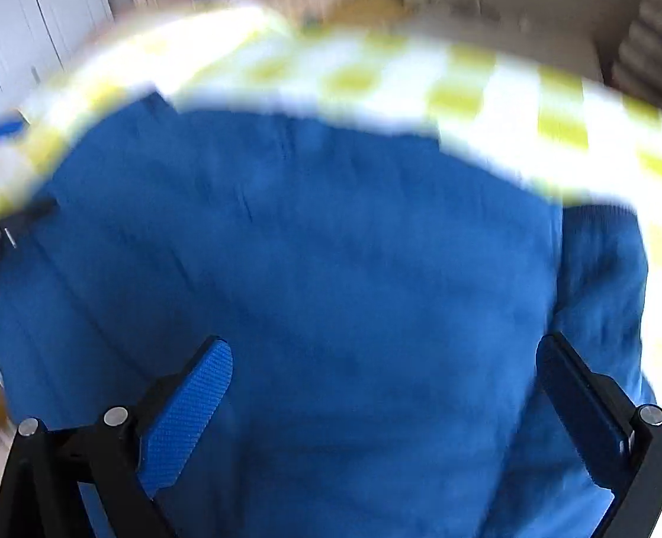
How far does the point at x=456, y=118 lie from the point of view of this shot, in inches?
12.4 inches.
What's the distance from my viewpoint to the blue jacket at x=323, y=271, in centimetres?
17.8 centimetres.
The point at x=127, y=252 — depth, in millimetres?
199 millimetres.
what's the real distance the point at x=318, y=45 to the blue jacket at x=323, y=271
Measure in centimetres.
39.6 centimetres.
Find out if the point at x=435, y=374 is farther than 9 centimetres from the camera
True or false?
True.
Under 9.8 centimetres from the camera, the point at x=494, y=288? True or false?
False.
